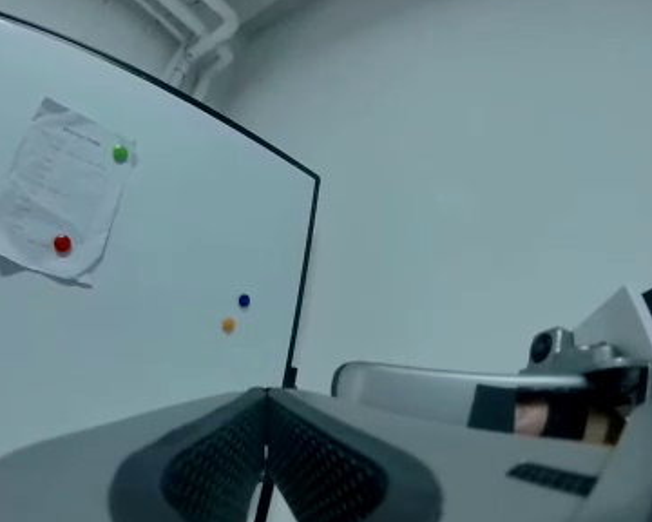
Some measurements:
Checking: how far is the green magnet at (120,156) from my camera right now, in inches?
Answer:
Roughly 15.7 in.
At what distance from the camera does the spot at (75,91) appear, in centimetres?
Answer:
The depth is 32.5 cm.
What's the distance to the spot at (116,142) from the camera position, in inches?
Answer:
15.6 in, roughly.
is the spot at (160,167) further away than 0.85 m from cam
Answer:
No.
